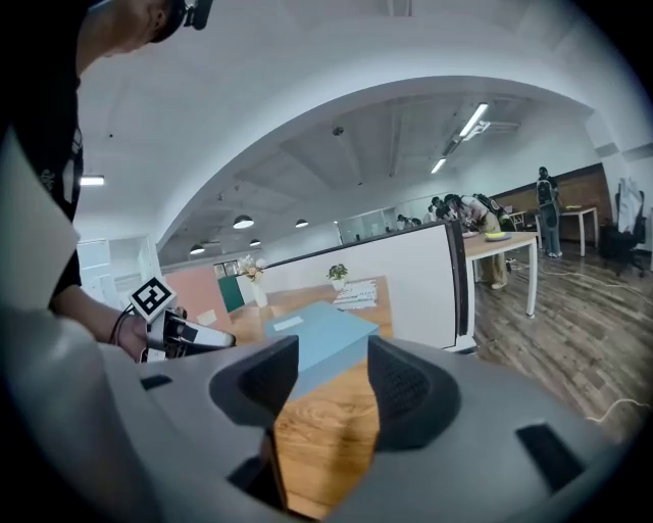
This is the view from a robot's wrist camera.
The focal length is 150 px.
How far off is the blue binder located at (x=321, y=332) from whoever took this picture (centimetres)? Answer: Approx. 36.6 cm.
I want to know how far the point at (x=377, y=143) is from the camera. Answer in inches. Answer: Approx. 137.5 in.
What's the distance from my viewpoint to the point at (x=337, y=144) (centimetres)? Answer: Approx. 335.3 cm.
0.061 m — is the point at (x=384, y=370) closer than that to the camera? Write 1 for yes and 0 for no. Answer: 0
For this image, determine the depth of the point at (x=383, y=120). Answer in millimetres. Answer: Approx. 2618 mm.
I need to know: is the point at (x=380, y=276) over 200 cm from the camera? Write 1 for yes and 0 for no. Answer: 0
